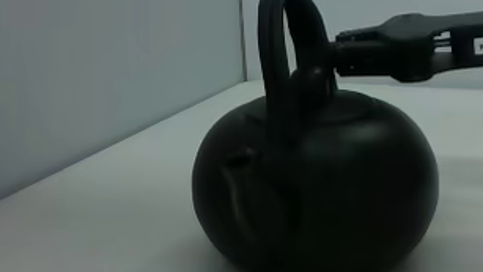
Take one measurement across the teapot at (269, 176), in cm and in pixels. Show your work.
Physical size ≈ 11.1 cm
Edges: (204, 230), (368, 96)
Apparent size = √((368 - 204)² + (230 - 96)²) = 212 px
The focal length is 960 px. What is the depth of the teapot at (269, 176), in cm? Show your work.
Distance = focal length × physical size / apparent size = 960 × 11.1 / 212 = 50.3 cm
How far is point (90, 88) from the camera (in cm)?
77.0
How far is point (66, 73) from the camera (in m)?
0.743
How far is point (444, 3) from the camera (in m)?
0.880
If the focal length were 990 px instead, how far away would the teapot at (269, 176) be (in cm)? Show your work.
Distance = focal length × physical size / apparent size = 990 × 11.1 / 212 = 51.8 cm
